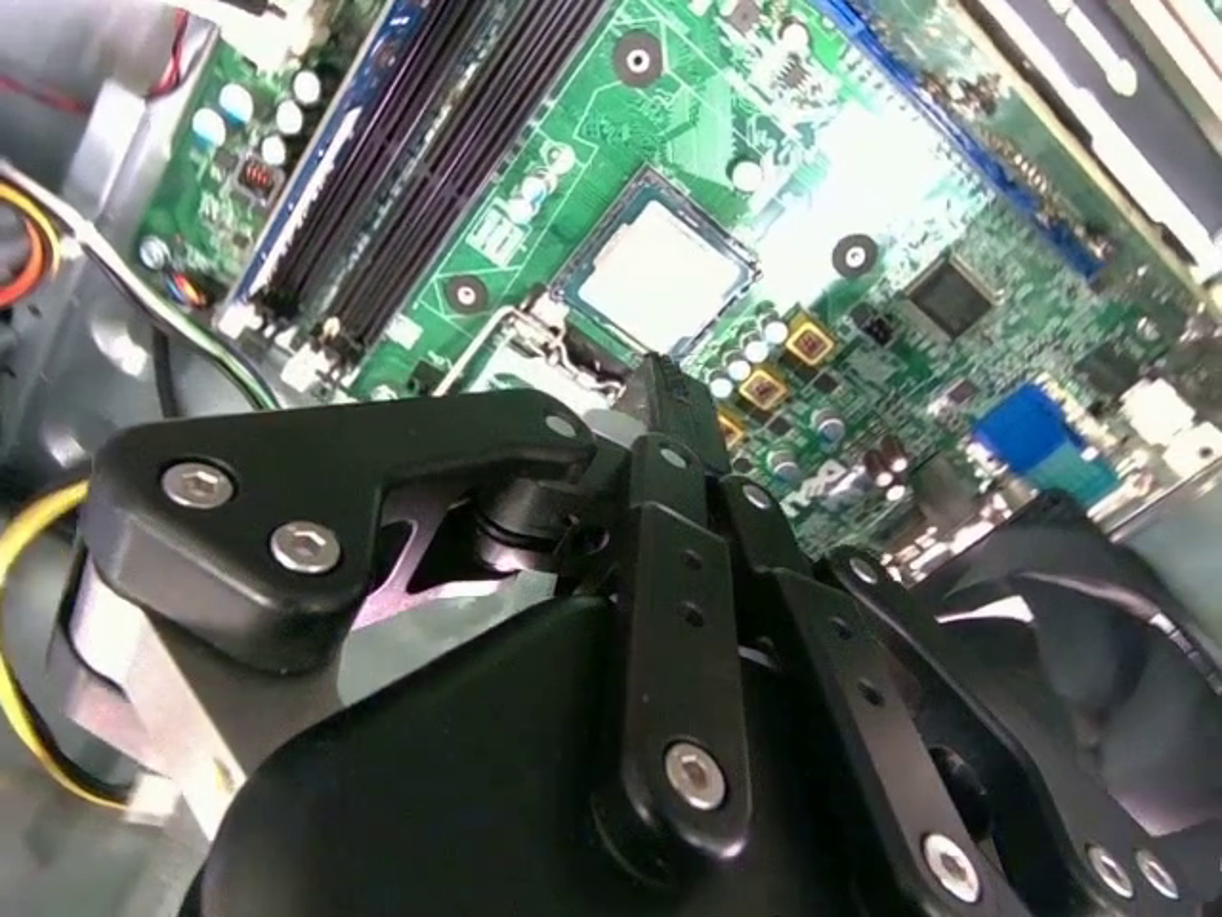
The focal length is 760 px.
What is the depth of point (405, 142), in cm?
18.4
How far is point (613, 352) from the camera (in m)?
0.218
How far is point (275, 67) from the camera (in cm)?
17.8
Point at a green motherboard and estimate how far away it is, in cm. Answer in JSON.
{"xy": [732, 199], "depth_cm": 19.5}
